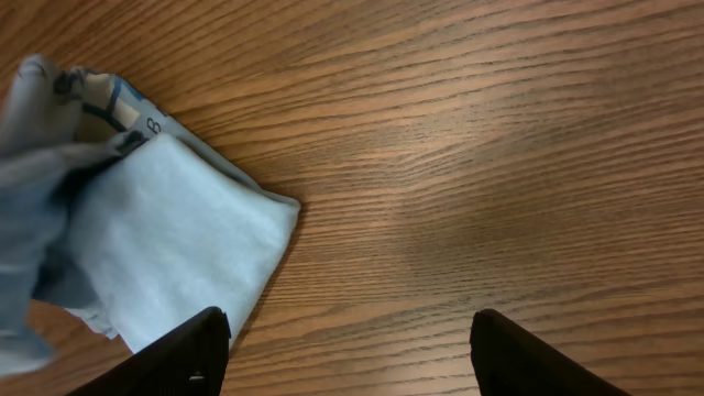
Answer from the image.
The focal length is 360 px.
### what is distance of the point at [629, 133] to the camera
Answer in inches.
In camera coordinates, the point at [629, 133] has a depth of 7.1 inches.

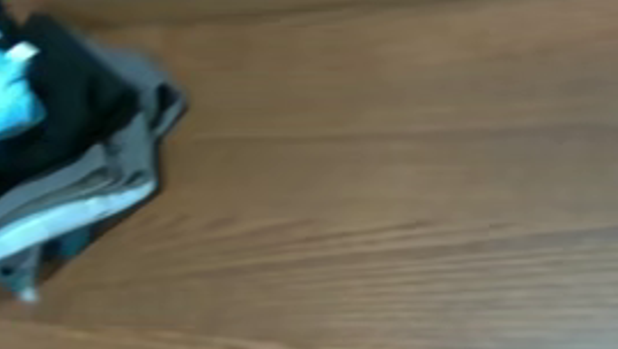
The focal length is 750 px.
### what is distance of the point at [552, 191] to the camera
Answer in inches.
In camera coordinates, the point at [552, 191] has a depth of 23.8 inches.

